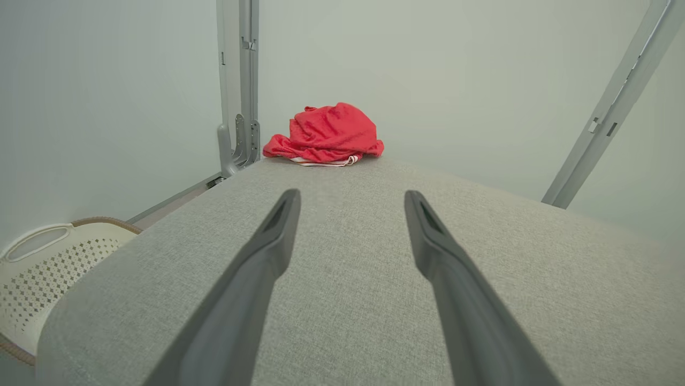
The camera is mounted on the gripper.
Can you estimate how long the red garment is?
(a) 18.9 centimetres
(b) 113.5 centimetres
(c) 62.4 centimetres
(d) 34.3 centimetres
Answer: (a)
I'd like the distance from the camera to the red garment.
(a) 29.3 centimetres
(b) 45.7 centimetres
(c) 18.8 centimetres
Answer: (b)
